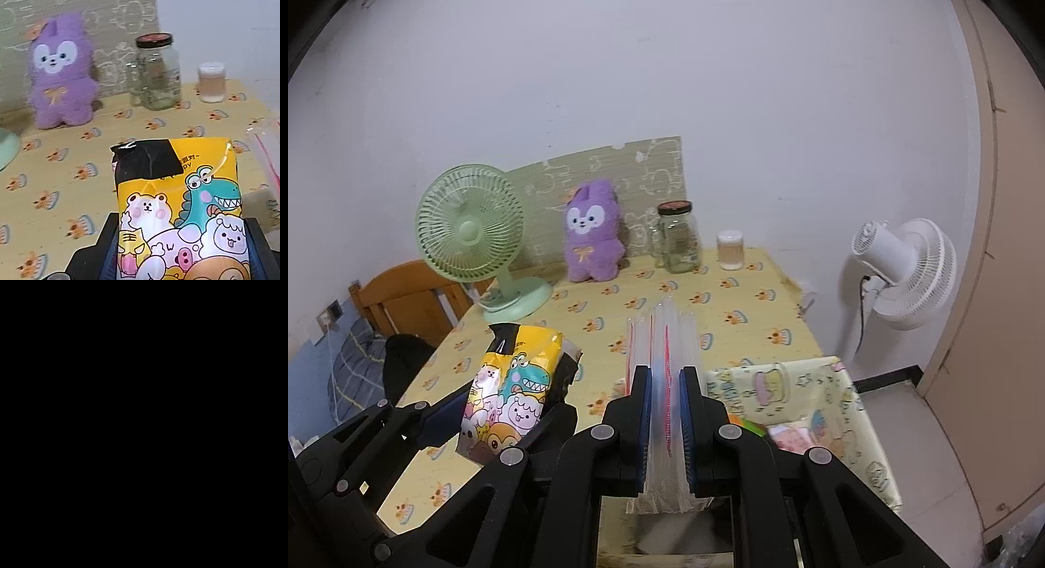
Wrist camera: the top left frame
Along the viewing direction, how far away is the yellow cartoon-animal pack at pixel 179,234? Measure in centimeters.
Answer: 9.9 centimeters
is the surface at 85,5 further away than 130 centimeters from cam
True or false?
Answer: false
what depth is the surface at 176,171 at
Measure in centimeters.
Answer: 11.2 centimeters
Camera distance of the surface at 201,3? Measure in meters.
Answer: 0.632 meters
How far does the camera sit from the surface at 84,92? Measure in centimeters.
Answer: 58.8 centimeters
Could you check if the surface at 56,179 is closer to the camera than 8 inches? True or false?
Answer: false
